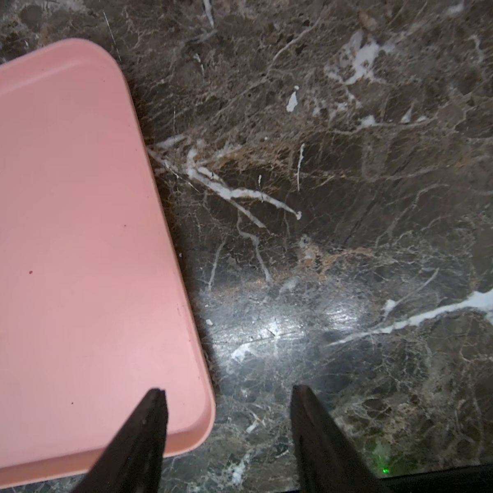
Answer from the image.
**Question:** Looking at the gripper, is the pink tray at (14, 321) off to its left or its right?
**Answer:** Going by the photo, left.

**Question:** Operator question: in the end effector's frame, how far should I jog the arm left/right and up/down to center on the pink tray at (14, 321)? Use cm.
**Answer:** It's 16.2 cm to the left and 5.5 cm down in the gripper's frame.

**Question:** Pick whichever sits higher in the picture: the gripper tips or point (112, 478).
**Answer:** The gripper tips are higher in the picture.

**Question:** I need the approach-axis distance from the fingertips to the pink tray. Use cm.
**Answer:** The pink tray is 10.2 cm ahead.

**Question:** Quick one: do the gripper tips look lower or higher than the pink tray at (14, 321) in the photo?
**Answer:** In the photo, the gripper tips appear lower than the pink tray at (14, 321).

